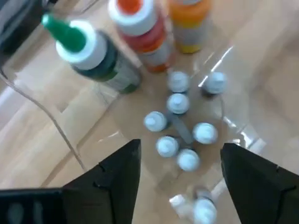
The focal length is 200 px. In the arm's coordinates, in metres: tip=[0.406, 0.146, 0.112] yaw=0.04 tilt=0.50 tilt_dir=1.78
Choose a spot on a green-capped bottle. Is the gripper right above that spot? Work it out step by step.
Green-capped bottle: pixel (91, 53)
Going straight down, the gripper lands at: (184, 146)
Error right in the image ~ -0.054 m
Error up in the image ~ 0.057 m
Image right, in the arm's axes = (cos(yaw), sin(yaw)) = (cos(0.04), sin(0.04)) = (0.999, 0.040)
Image up, in the arm's axes = (-sin(yaw), cos(yaw)) = (-0.040, 0.999)
Move = error right * image right + error up * image up = -0.054 * (0.999, 0.040) + 0.057 * (-0.040, 0.999) = (-0.056, 0.055) m
New position = tip + move = (0.406, 0.146) + (-0.056, 0.055) = (0.350, 0.201) m
Length of the move = sqrt((-0.056)**2 + 0.055**2) = 0.078 m
Lined up (within 0.02 m)? 0.078 >= 0.02, so no
